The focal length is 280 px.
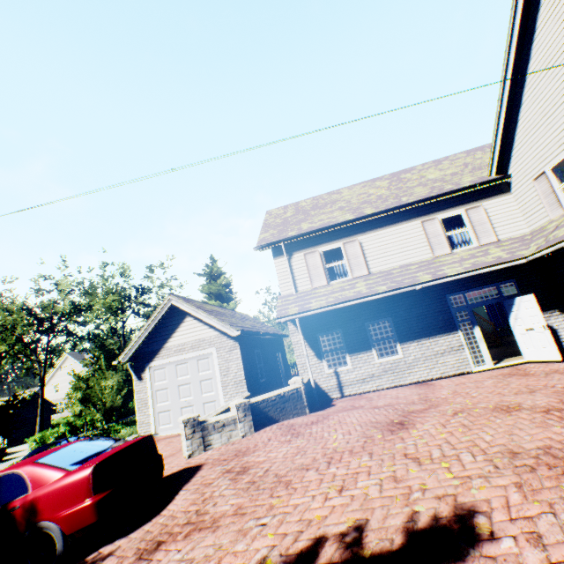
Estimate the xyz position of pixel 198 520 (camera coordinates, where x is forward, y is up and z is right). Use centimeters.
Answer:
(387, -327, -114)

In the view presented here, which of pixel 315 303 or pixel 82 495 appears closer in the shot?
pixel 82 495

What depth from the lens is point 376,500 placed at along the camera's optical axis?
3.37m

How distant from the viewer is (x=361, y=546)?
2.70 meters

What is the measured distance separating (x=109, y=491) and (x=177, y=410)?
868 cm

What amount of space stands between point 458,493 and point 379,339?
8.26m

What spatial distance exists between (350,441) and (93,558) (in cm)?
428

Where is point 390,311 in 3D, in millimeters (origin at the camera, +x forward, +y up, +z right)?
(11352, -1188, 4381)

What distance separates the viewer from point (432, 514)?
115 inches

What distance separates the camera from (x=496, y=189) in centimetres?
1148

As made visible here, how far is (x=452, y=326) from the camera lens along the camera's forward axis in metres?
10.8

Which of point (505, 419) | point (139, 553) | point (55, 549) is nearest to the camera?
point (139, 553)

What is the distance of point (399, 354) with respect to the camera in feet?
36.0

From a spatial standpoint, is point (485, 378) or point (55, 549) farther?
point (485, 378)

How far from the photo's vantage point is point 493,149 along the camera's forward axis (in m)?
11.0

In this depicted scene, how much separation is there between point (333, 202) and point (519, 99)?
27.0 feet

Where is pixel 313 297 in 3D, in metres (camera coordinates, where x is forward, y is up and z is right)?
(11.45, -0.63, 1.27)

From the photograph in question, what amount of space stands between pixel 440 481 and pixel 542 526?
1110 millimetres

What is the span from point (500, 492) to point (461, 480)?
0.43 meters

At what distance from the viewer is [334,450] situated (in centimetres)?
516

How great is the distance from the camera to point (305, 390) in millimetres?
9227

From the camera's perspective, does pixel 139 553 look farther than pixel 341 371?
No

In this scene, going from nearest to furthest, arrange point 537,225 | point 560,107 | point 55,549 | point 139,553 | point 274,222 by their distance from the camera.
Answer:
point 139,553 < point 55,549 < point 560,107 < point 537,225 < point 274,222
